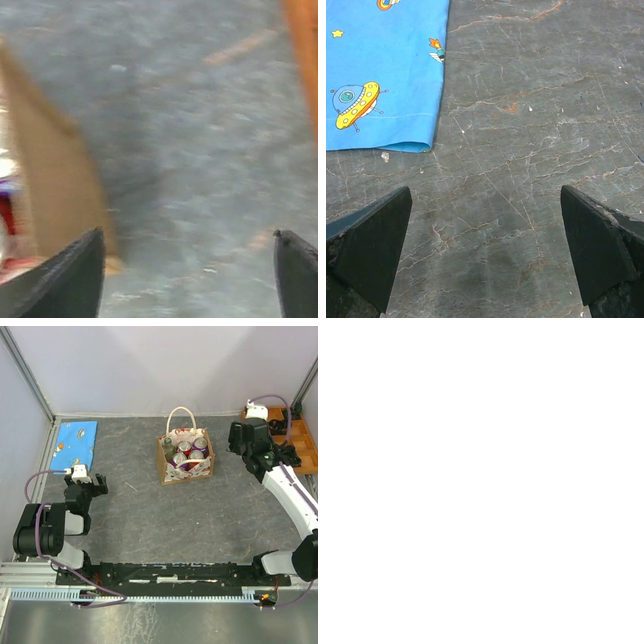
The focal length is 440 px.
Prompt: Is the point at (247, 315) at a shallower depth than the point at (76, 81)?
Response: Yes.

Prompt: Has the point at (141, 32) got more than 700 millimetres of space between it and the camera?
Response: No.

Prompt: Could you estimate how far the point at (63, 74) is from the camera? [millimeters]
Response: Approximately 419 millimetres.

Prompt: So how far away from us is the point at (287, 212) in this picture? [millimeters]
Response: Approximately 369 millimetres.

Prompt: What's the distance from my viewpoint to the point at (118, 58)? [millimeters]
Response: Approximately 419 millimetres.

Prompt: Let me know whether the point at (248, 196) is farther from the camera than 900 millimetres.
Response: No.

Prompt: Estimate the real-world distance between the point at (287, 212) and the point at (76, 81). [millimeters]
Response: Approximately 222 millimetres.

